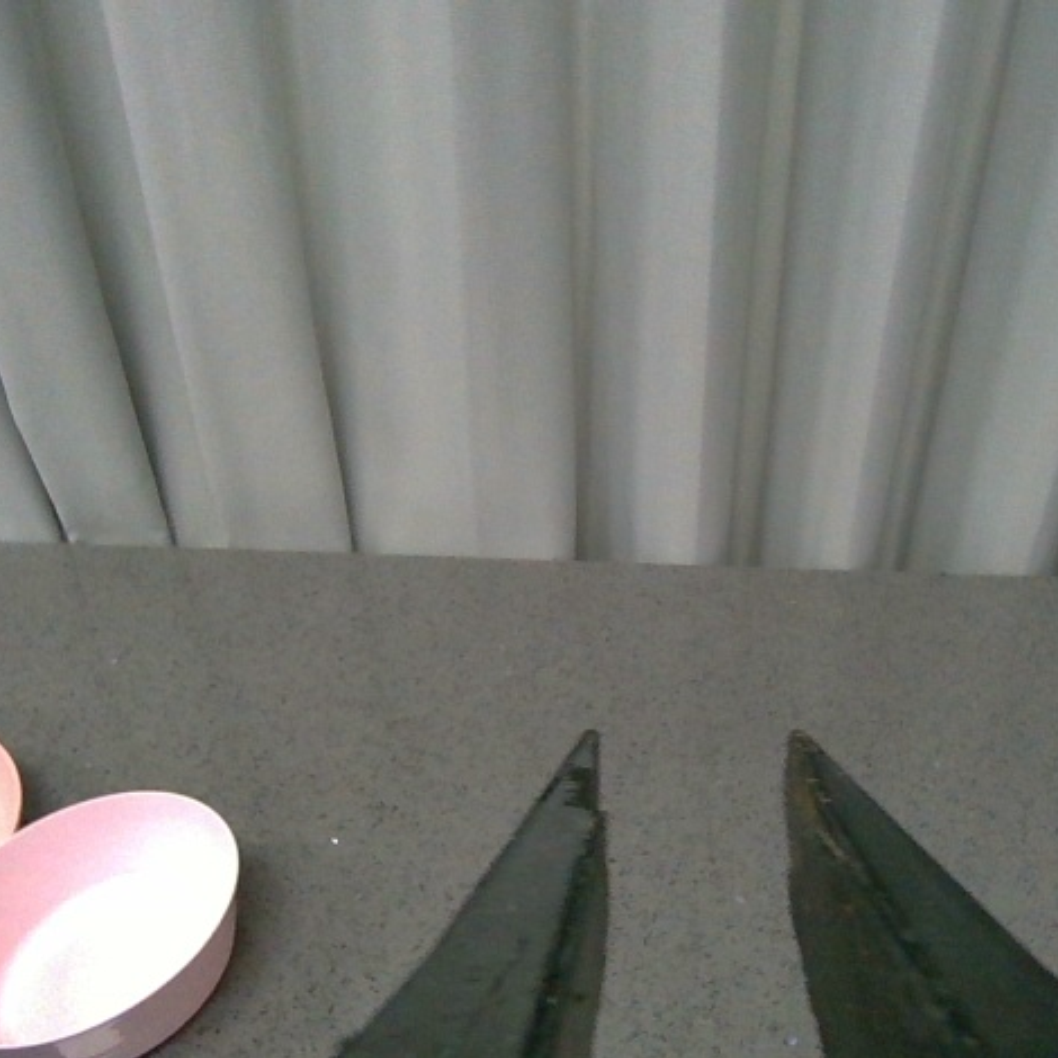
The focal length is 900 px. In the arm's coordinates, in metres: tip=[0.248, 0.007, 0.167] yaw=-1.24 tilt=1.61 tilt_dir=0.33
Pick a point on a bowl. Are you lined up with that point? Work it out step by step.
Bowl: pixel (82, 944)
Going straight down, the gripper lands: below the picture
Error right in the picture: about -0.244 m
Error up in the picture: about 0.189 m
Picture right, in the arm's axes = (cos(yaw), sin(yaw)) = (cos(-1.24), sin(-1.24)) = (0.325, -0.946)
Picture up, in the arm's axes = (-sin(yaw), cos(yaw)) = (0.946, 0.325)
Move = error right * picture right + error up * picture up = -0.244 * (0.325, -0.946) + 0.189 * (0.946, 0.325) = (0.099, 0.292) m
Goal = tip + move = (0.248, 0.007) + (0.099, 0.292) = (0.347, 0.299) m
Length of the move = sqrt(0.099^2 + 0.292^2) = 0.308 m
Lined up (within 0.02 m)? 0.308 >= 0.02, so no
